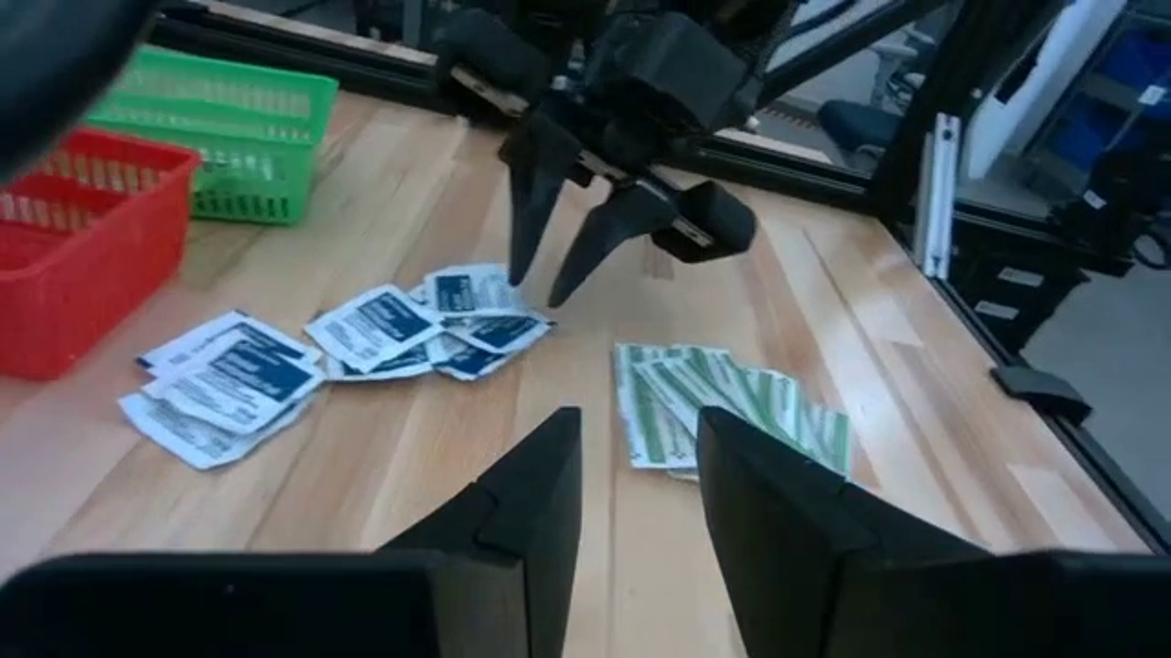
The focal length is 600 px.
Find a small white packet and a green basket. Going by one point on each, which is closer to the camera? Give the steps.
Small white packet: pixel (379, 322), depth: about 28.6 cm
Green basket: pixel (242, 112), depth: about 38.2 cm
Compare the depths: 28.6 < 38.2
Closer: small white packet
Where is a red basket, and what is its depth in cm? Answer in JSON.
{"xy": [128, 240], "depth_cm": 23.5}
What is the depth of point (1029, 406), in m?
0.368
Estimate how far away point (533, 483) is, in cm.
7.4
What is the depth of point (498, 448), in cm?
24.6
